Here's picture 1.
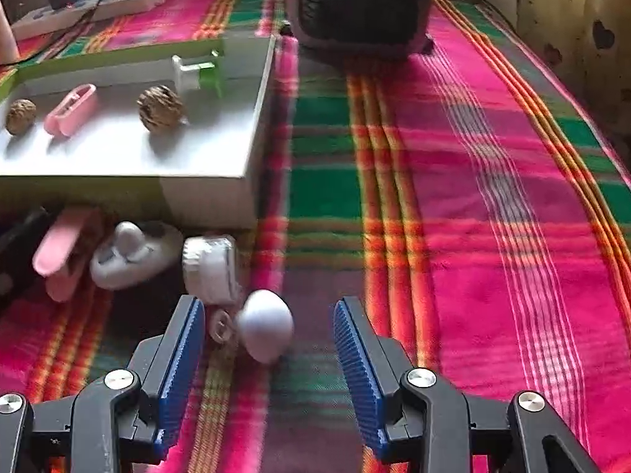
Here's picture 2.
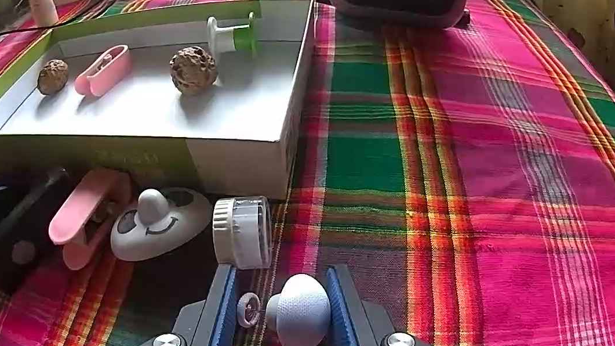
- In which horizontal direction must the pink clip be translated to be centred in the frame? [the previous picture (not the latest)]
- right
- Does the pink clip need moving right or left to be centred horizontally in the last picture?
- right
